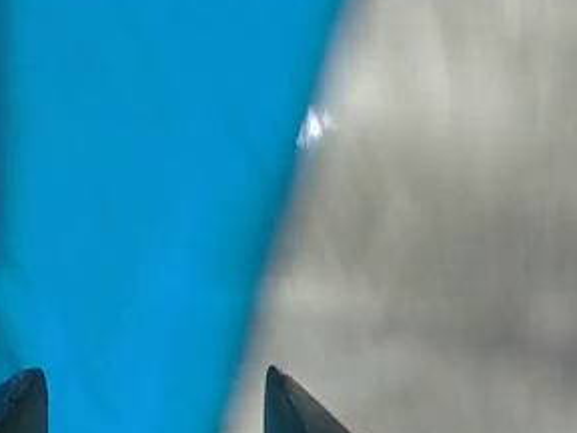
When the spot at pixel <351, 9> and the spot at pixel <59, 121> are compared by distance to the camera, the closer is the spot at pixel <351, 9>.
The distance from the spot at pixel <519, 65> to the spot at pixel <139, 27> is 7.9cm.
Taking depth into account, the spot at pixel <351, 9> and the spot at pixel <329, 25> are 0.5cm apart.
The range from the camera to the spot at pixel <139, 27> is 17.6cm.
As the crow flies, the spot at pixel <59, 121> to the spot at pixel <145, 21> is 3.5cm.
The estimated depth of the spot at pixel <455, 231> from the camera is 17.0cm.
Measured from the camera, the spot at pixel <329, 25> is 16.5cm away.
